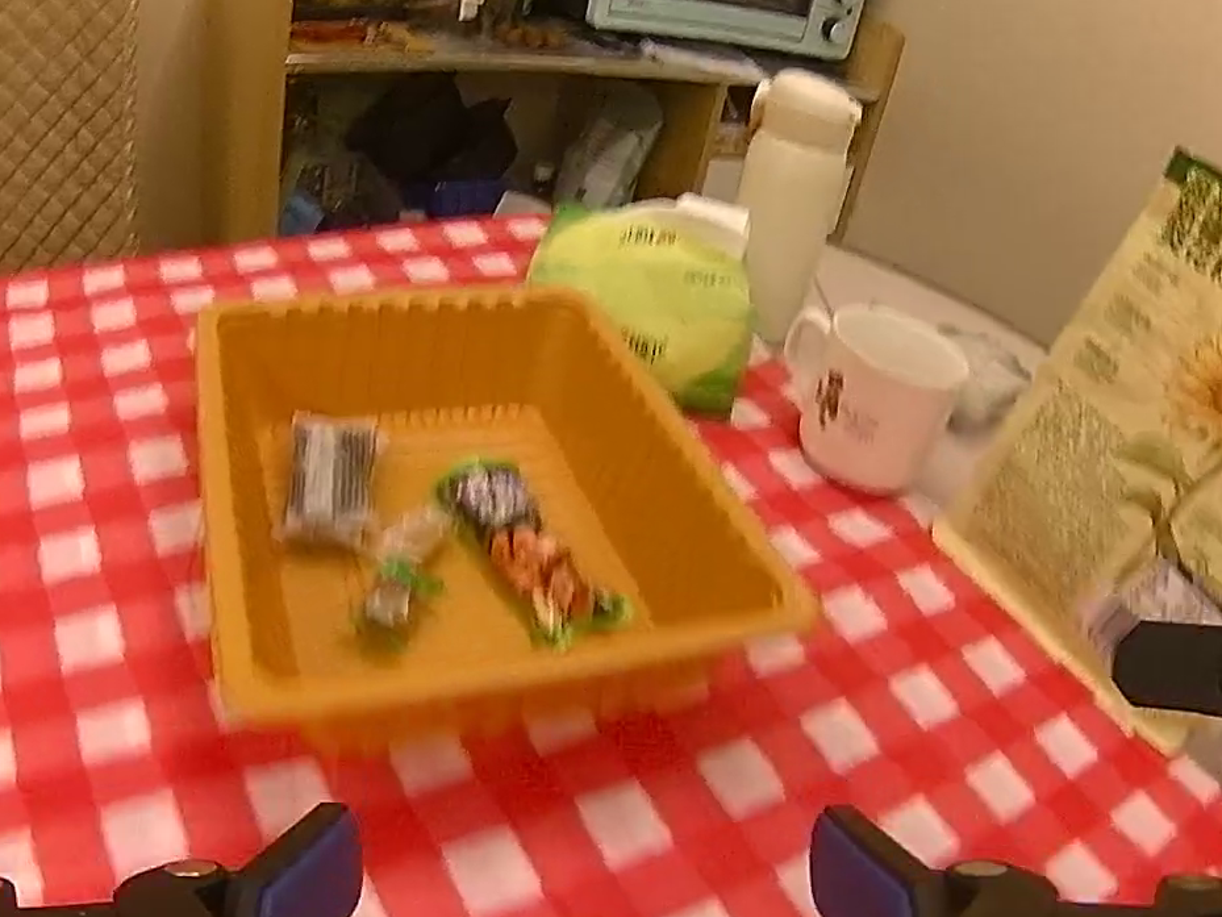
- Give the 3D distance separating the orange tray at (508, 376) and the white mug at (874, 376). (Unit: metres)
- 0.200 metres
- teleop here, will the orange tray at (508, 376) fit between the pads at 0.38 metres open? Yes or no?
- Yes
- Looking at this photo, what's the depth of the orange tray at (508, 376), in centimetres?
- 53.6 centimetres
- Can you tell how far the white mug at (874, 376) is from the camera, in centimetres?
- 50.2 centimetres
